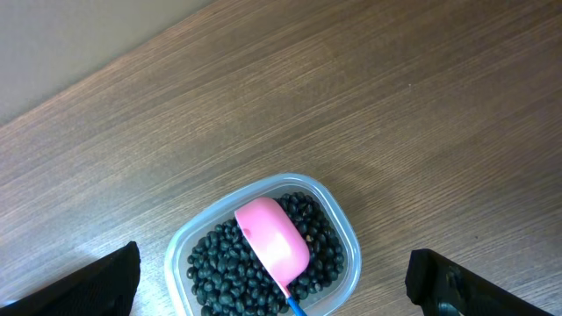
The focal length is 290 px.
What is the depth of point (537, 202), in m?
0.27
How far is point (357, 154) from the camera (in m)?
0.31
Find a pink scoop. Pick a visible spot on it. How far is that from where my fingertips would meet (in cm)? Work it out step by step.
Where the fingertips would meet: at (277, 261), depth ≈ 9.5 cm
Pink scoop: at (270, 232), depth ≈ 21.7 cm
Forward = object depth - fingertip depth = 21.7 - 9.5 = 12.2 cm
Right of the fingertips ≈ -0.6 cm
Down from the fingertips ≈ 2.2 cm
Straight-line distance = √(forward² + right² + down²) = √(12.2² + (-0.6)² + 2.2²) = 12.4 cm
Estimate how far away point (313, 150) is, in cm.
32.2
